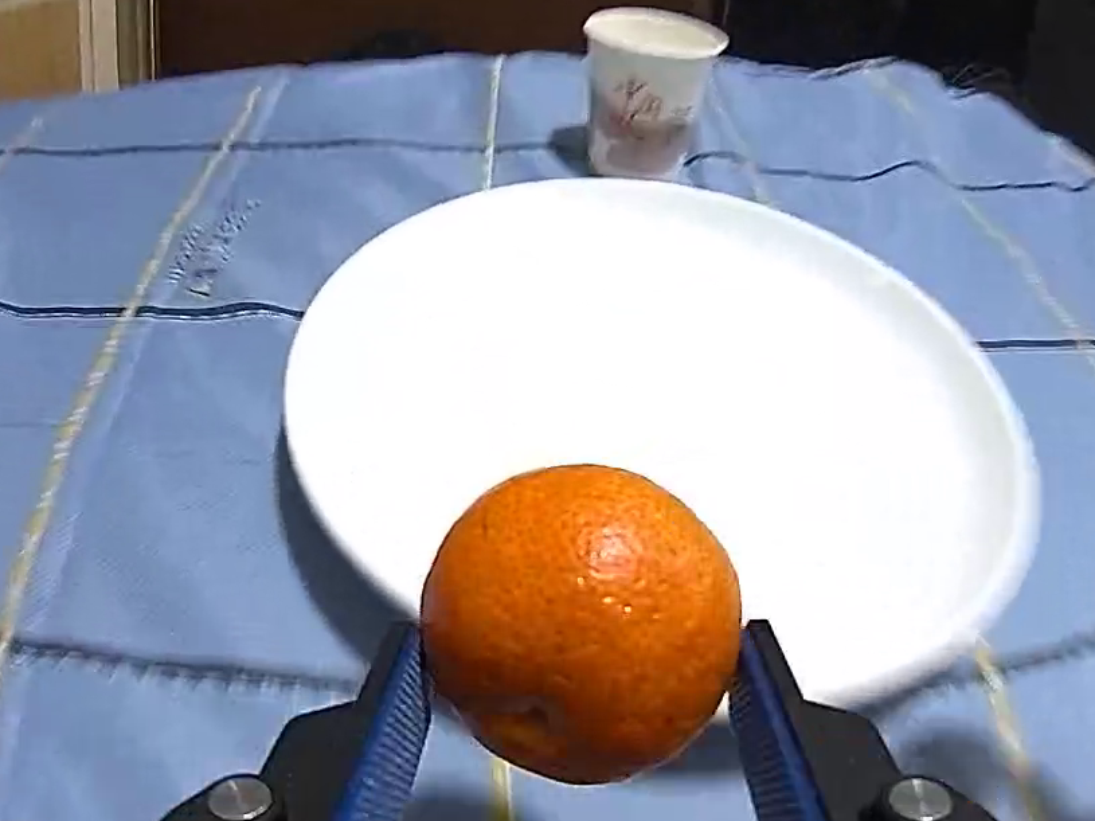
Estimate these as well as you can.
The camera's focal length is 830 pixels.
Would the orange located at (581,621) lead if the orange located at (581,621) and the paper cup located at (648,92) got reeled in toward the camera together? yes
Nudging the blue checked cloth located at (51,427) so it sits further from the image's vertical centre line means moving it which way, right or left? left
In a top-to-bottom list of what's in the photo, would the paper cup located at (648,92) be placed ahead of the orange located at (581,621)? yes
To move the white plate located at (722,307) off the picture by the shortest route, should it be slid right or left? right
